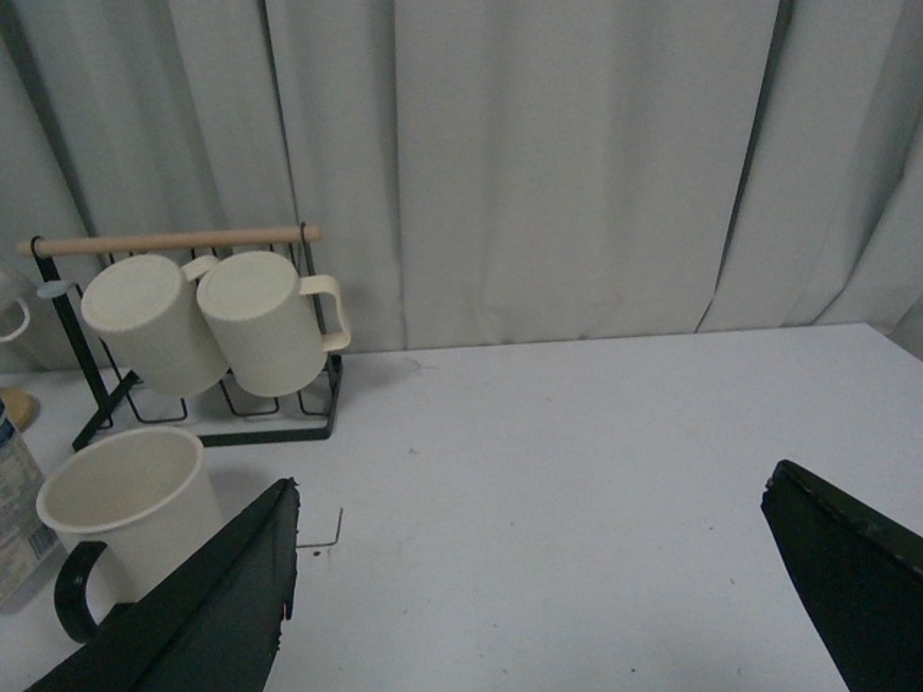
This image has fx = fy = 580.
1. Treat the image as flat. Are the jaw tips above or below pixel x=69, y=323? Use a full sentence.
The jaw tips appear below pixel x=69, y=323 in the image.
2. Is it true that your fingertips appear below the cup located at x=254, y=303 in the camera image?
Yes.
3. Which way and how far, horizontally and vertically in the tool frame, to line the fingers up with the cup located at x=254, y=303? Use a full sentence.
It's 16 centimeters to the left and 11 centimeters down in the gripper's frame.
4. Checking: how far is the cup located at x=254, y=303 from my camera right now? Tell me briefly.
Somewhere near 42 centimeters.
